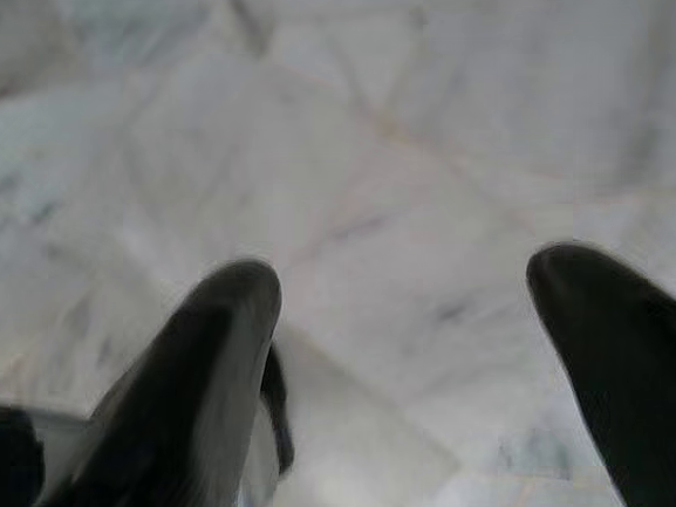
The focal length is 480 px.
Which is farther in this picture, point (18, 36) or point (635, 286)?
point (18, 36)

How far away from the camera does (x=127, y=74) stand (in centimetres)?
83.9

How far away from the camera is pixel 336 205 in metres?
0.64

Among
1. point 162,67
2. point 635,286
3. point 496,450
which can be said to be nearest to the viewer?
point 635,286

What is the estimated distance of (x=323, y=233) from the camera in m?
0.64

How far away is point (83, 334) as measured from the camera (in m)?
0.66

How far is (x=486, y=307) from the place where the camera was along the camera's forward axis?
62.2 cm

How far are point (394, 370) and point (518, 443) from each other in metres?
0.19

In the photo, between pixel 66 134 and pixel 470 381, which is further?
pixel 66 134

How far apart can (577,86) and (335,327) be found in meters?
0.61

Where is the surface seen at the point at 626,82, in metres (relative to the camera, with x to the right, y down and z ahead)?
(0.525, -0.311, 0.843)

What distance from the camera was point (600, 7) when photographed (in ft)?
2.81

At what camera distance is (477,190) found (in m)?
0.65

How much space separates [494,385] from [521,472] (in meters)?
0.12

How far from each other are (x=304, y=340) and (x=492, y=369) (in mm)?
253

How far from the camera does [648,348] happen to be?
66mm

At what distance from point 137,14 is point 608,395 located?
0.99 metres

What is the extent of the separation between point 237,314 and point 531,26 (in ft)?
3.07

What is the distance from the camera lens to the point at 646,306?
0.07 m

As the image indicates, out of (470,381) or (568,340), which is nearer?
(568,340)

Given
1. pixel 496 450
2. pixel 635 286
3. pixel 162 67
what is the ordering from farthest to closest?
pixel 162 67
pixel 496 450
pixel 635 286

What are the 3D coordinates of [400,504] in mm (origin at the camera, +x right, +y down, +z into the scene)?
(82, 330, 618)

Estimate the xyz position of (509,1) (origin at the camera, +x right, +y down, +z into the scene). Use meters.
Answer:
(0.306, -0.451, 0.834)
